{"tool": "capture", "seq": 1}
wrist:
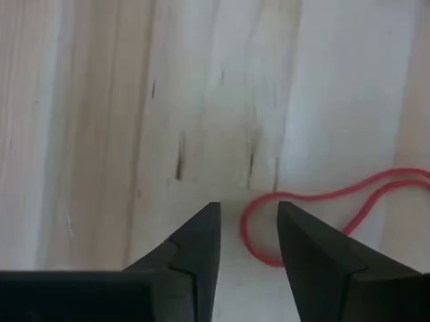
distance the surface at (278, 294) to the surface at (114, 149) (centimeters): 8.3
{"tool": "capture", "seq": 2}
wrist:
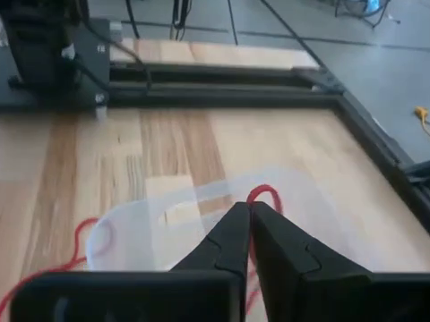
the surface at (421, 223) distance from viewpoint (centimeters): 29.3
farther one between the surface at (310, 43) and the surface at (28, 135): surface at (310, 43)
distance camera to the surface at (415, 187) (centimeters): 30.6
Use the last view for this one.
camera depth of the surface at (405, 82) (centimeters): 258.8
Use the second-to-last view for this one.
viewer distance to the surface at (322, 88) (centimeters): 10.8
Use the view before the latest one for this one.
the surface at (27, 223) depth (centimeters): 10.8
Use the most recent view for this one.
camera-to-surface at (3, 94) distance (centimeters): 28.1
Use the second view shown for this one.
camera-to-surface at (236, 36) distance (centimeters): 270.4
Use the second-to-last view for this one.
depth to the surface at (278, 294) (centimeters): 11.2
